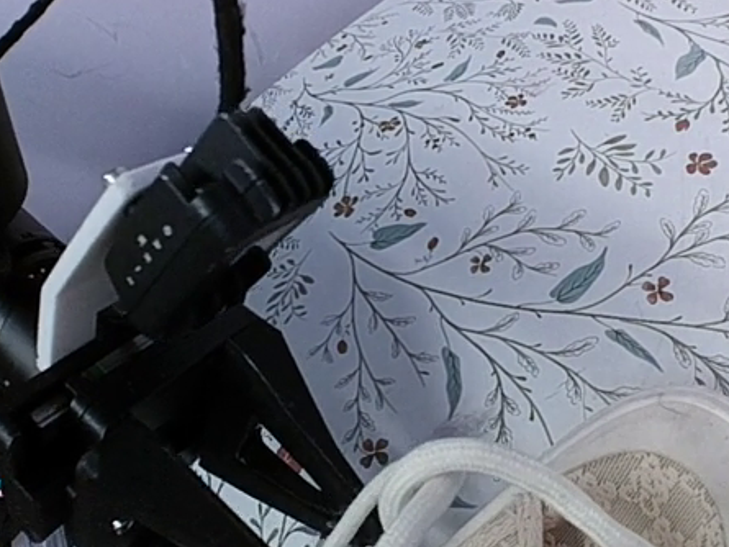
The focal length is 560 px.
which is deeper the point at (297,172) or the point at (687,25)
point at (687,25)
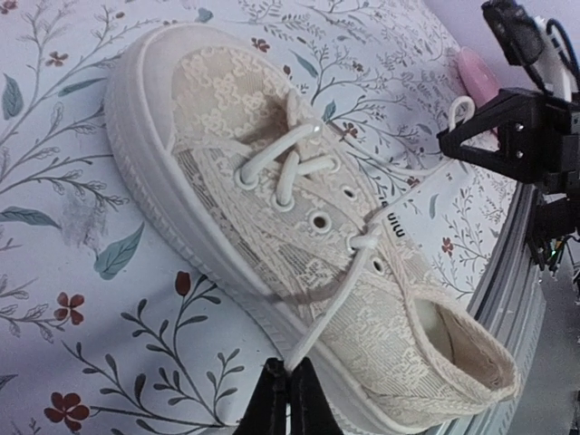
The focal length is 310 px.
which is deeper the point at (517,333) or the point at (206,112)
point at (517,333)
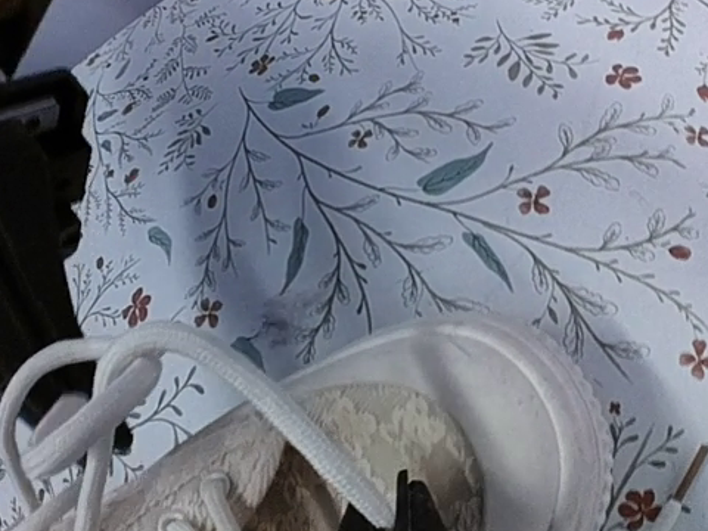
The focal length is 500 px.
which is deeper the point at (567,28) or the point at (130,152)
point at (130,152)
